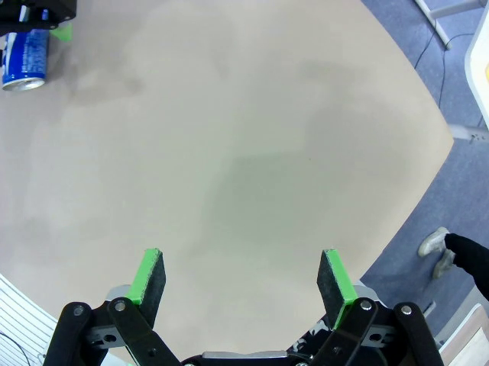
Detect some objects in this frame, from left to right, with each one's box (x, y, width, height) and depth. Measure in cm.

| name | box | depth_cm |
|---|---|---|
| white shoe | [418, 226, 31, 31] | 143.7 |
| white shoe | [432, 249, 23, 30] | 152.5 |

